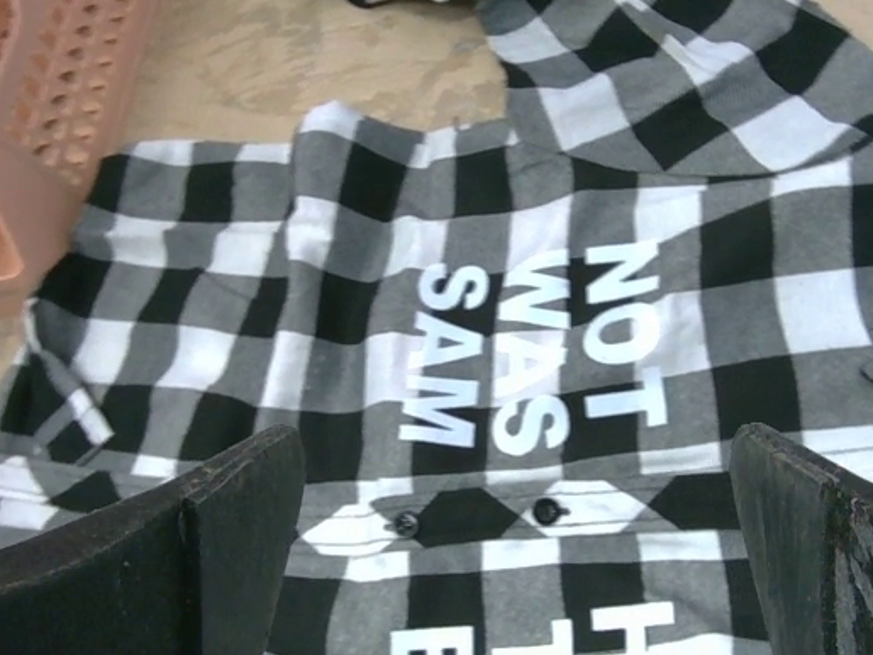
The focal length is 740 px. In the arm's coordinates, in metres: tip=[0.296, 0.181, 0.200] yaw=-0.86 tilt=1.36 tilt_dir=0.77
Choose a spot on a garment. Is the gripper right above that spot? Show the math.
Garment: pixel (643, 267)
Going straight down, the gripper lands at: (640, 585)
Gap right in the picture ≈ 0.013 m
Gap up in the picture ≈ 0.153 m
Picture right, in the arm's axes = (cos(yaw), sin(yaw)) = (cos(-0.86), sin(-0.86)) = (0.652, -0.758)
Picture up, in the arm's axes = (-sin(yaw), cos(yaw)) = (0.758, 0.652)
Move = gap right × picture right + gap up × picture up = 0.013 × (0.652, -0.758) + 0.153 × (0.758, 0.652) = (0.124, 0.090) m
New position = tip + move = (0.296, 0.181) + (0.124, 0.090) = (0.420, 0.271) m
Distance to move = √(0.124² + 0.090²) = 0.153 m
Lined up (within 0.02 m)? 0.153 ≥ 0.02, so no
